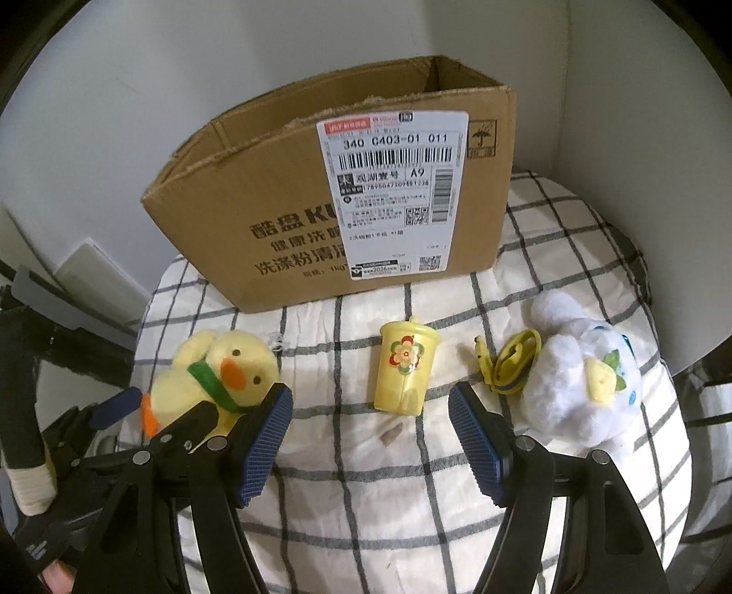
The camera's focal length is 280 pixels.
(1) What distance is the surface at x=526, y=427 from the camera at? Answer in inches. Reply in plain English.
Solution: Depth: 5.9 inches.
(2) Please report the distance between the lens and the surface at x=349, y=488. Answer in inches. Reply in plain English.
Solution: Estimated at 6.0 inches.
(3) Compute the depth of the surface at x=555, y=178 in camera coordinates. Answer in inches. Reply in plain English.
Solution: 12.4 inches from the camera.
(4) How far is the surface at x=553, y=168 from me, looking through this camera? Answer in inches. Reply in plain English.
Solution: Depth: 12.2 inches.
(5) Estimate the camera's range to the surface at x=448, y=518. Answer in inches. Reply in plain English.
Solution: Around 5.2 inches.
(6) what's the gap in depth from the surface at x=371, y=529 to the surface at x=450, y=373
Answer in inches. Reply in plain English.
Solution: Around 1.8 inches deeper.
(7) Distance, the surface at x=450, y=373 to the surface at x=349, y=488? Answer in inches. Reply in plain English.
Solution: It comes to 4.0 inches.
